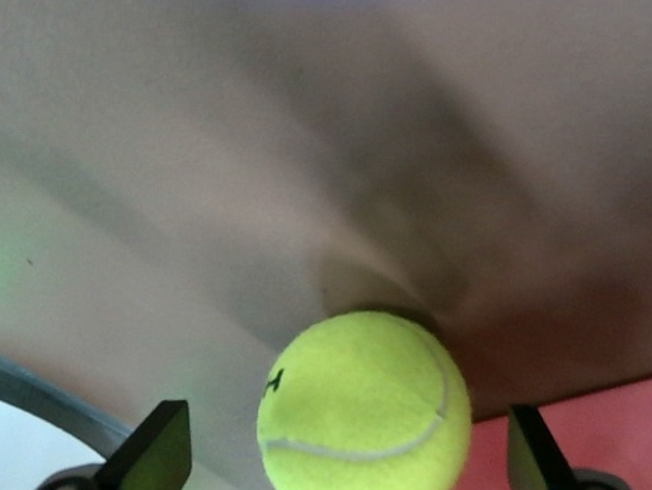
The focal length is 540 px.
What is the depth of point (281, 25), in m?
0.117
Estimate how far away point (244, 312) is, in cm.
19.3
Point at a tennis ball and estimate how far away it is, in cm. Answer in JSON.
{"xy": [365, 426], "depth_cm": 14.0}
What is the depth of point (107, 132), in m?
0.147
